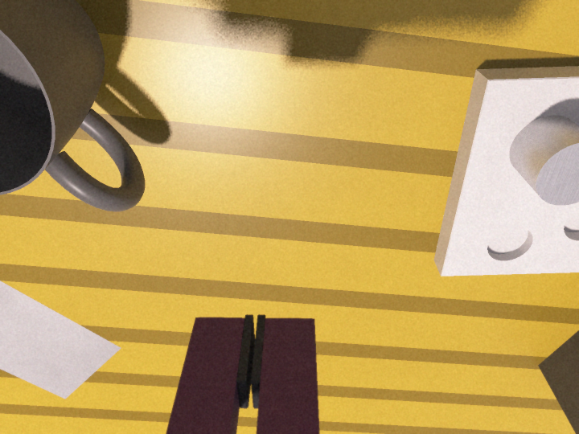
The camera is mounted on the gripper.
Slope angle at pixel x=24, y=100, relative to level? 0 deg
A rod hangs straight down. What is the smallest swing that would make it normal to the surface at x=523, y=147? 90 deg
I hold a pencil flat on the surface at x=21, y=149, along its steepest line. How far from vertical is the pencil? 4 deg
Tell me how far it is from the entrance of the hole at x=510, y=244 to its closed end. 6 millimeters
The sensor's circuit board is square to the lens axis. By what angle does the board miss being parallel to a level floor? 36 deg
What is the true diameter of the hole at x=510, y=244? 24 millimeters
